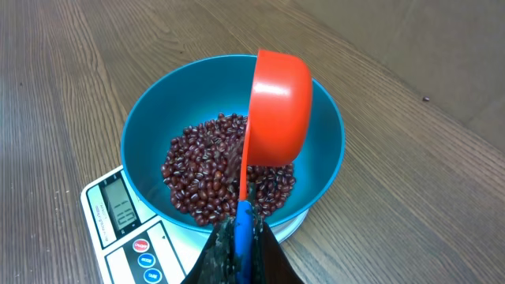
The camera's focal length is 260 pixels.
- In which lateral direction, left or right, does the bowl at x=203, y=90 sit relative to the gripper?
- Left
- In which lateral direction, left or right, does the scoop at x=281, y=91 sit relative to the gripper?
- Right
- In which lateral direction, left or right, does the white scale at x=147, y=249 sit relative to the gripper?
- Left
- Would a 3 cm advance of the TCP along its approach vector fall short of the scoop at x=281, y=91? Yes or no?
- Yes
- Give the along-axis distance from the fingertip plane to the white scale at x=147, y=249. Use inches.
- 3.6 in
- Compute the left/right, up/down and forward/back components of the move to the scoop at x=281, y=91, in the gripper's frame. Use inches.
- Right 0.6 in, up 1.6 in and forward 2.1 in
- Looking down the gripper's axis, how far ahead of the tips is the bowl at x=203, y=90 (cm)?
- 18.4 cm
